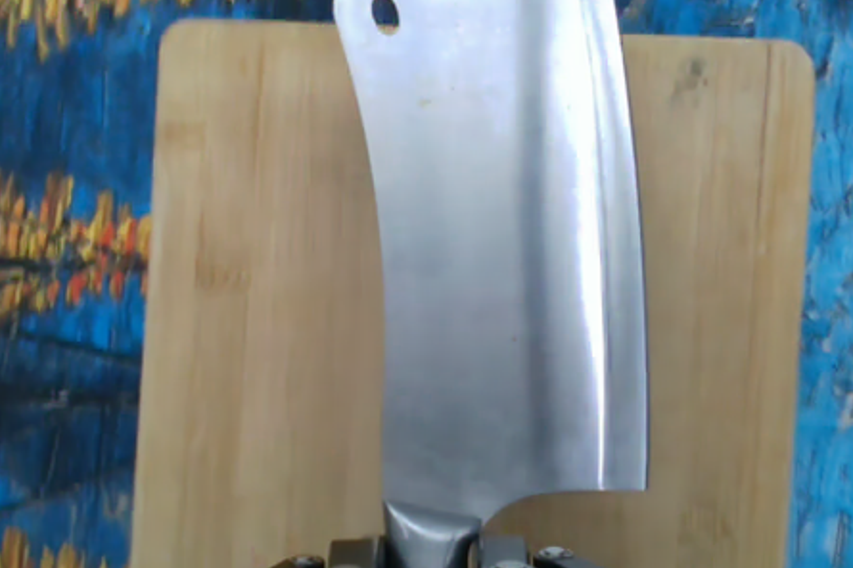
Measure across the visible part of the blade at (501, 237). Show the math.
Actual size ≈ 5.4 cm
Edges: (383, 250), (638, 224)
Size in pixels = √((638 − 383)² + (250 − 224)²) = 256 px
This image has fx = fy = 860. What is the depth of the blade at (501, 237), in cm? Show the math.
Distance from the camera = focal length × actual size ÷ size in pixels = 860 × 5.4 ÷ 256 = 18.1 cm
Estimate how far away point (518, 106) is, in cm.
18.0
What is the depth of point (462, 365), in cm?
18.1
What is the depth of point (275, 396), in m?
0.313
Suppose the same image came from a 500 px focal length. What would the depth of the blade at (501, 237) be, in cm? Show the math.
Distance from the camera = focal length × actual size ÷ size in pixels = 500 × 5.4 ÷ 256 = 10.5 cm
